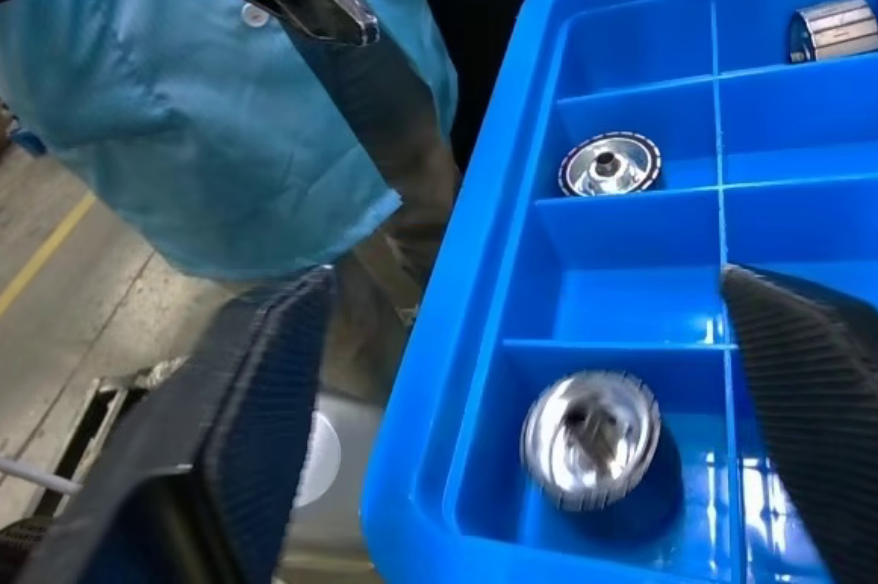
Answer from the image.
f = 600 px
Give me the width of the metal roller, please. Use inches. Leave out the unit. 1.4
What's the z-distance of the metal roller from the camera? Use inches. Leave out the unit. 5.6
